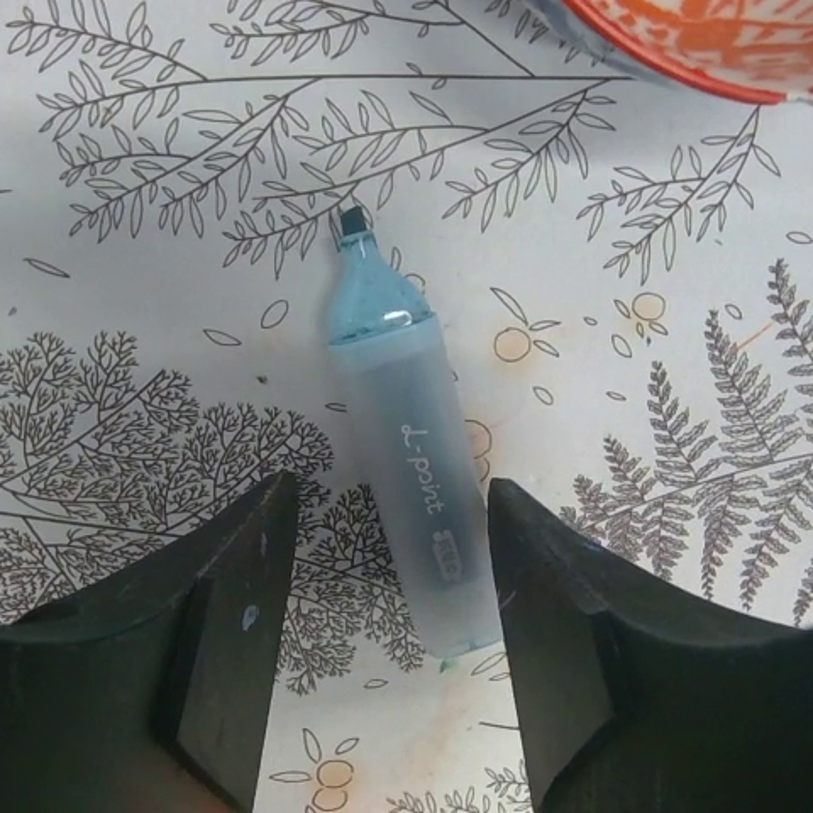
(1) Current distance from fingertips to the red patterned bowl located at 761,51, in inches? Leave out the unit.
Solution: 4.3
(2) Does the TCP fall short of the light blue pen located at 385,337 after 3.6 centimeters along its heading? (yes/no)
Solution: No
